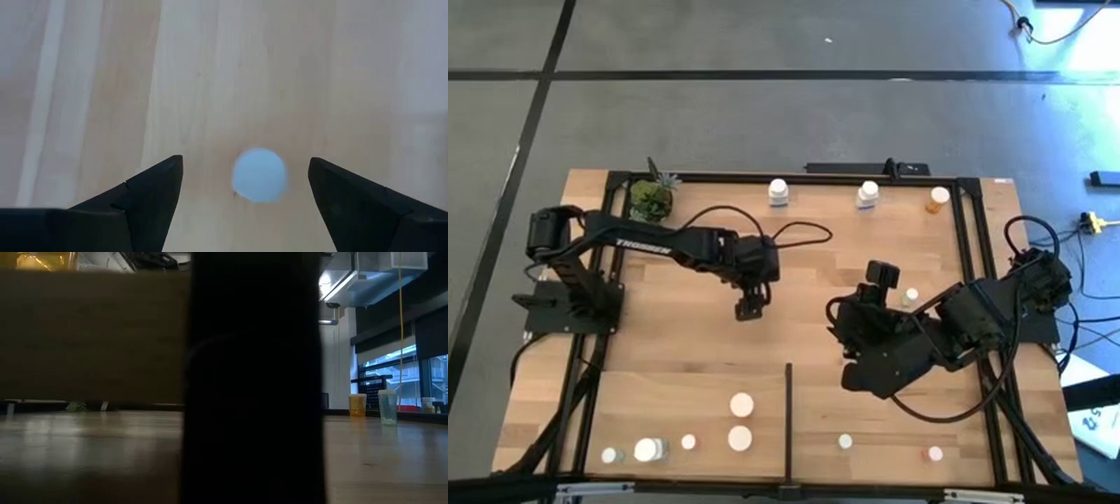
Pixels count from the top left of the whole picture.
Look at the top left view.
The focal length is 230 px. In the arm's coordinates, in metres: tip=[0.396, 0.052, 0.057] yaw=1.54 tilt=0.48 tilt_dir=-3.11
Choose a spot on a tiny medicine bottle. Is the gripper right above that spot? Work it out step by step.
Tiny medicine bottle: pixel (259, 175)
Going straight down, the gripper lands at: (246, 167)
Error right in the image ≈ 0.005 m
Error up in the image ≈ -0.004 m
Image right, in the arm's axes = (cos(yaw), sin(yaw)) = (cos(1.54), sin(1.54)) = (0.031, 1.000)
Image up, in the arm's axes = (-sin(yaw), cos(yaw)) = (-1.000, 0.031)
Move = error right × image right + error up × image up = 0.005 × (0.031, 1.000) + (-0.004) × (-1.000, 0.031) = (0.004, 0.005) m
Target = tip + move = (0.396, 0.052) + (0.004, 0.005) = (0.400, 0.057) m
Distance to move = √(0.004² + 0.005²) = 0.006 m
Lined up (within 0.02 m)? 0.006 < 0.02, so yes
